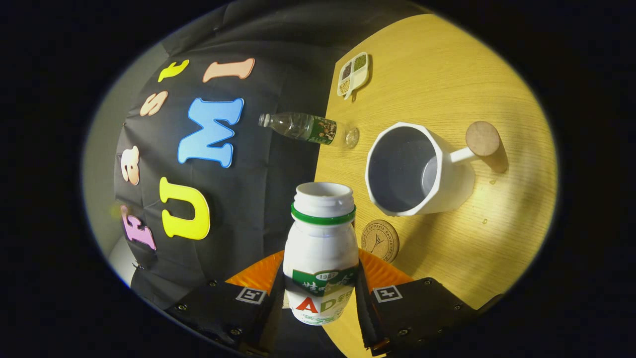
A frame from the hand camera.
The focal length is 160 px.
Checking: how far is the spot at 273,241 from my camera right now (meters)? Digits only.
0.671
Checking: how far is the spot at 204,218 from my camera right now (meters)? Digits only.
0.570
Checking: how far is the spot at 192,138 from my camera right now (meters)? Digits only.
0.527
